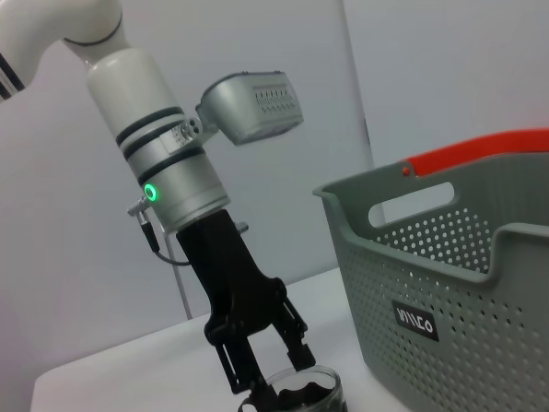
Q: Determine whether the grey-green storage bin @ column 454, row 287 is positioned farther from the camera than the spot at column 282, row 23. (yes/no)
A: No
